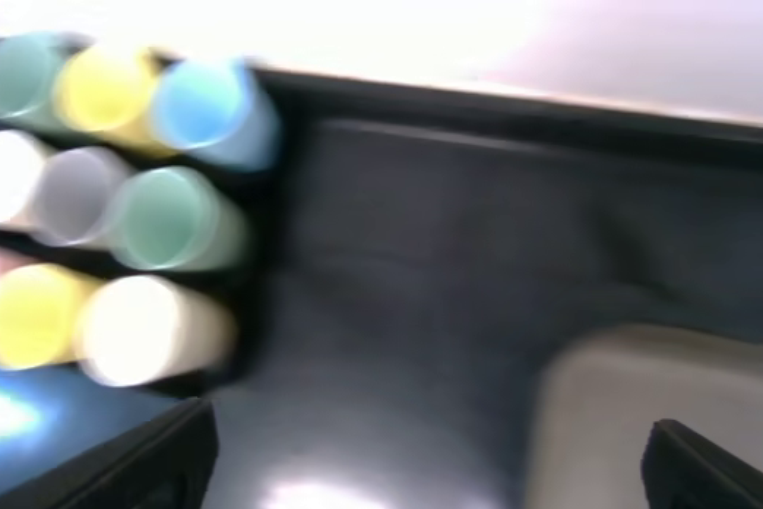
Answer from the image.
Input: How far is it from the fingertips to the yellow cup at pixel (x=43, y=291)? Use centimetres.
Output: 38.1
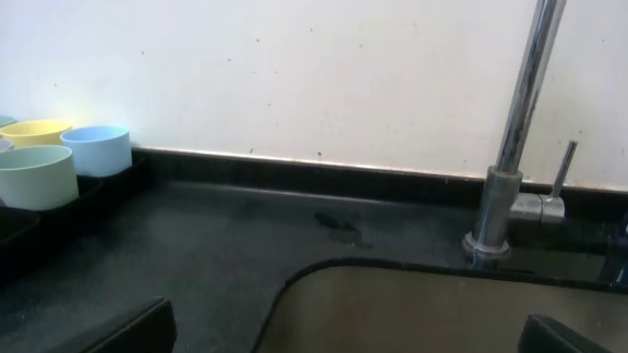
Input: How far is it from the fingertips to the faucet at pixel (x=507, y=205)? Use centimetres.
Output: 33.7
